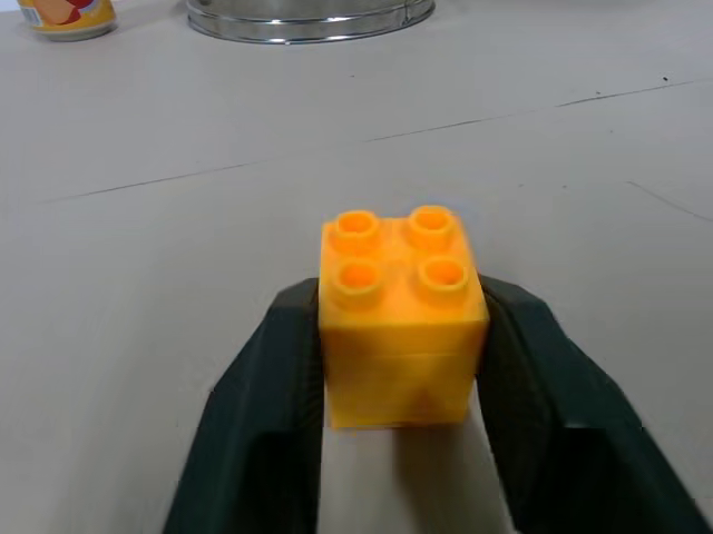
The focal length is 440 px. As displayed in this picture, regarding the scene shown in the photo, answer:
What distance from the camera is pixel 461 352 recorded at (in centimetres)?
8.4

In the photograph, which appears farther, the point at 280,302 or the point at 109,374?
the point at 109,374

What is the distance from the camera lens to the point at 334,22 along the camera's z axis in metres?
0.334

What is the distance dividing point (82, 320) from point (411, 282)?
10.9cm

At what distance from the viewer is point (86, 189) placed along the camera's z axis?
0.195 metres

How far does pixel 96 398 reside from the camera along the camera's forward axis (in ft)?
0.373

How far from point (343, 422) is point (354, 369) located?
0.024m

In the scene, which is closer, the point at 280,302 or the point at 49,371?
the point at 280,302

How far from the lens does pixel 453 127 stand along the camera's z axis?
0.746ft

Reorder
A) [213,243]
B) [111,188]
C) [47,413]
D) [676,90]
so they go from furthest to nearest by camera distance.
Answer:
[676,90], [111,188], [213,243], [47,413]

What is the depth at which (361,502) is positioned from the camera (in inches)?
3.57

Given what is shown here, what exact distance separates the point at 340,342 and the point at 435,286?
0.066ft

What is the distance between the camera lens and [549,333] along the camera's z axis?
6.8 centimetres

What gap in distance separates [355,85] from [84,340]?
0.217 m

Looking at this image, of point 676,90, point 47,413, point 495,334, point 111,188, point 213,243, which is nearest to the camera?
point 495,334

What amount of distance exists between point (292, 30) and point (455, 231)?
31.0cm

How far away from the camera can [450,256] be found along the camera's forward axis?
0.088m

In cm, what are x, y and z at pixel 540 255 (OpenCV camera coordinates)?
(6.2, -0.4, 14.9)

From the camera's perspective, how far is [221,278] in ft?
0.477

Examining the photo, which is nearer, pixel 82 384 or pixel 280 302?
pixel 280 302

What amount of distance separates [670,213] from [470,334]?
5.31 inches

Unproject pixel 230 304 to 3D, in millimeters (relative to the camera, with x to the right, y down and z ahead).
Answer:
(-39, 11, 136)

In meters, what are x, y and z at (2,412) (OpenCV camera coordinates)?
(-0.092, 0.037, 0.112)
